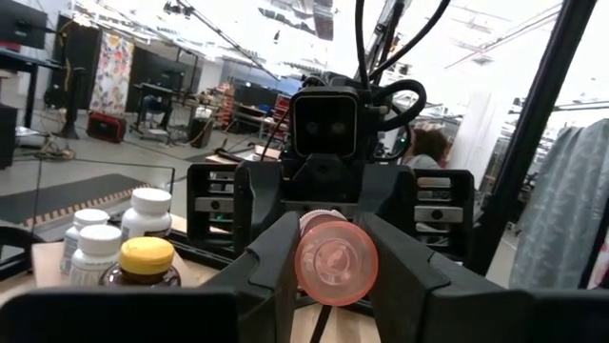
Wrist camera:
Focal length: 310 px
Pixel 578,190 or the pinkish tube-shaped bottle located at 335,267, farther from camera? pixel 578,190
Quick one: depth of pixel 194,77 in cm? Just the number. 522
Which object lies further away from the lens, pixel 178,136 or pixel 304,309? pixel 178,136
What's the distance to pixel 249,124 from the camera position in cm? Just the number. 534
What depth would a depth sensor at the camera report for pixel 75,53 in cm? Just the number. 379
Report the depth value at pixel 379,241. [cm] Just the number. 8
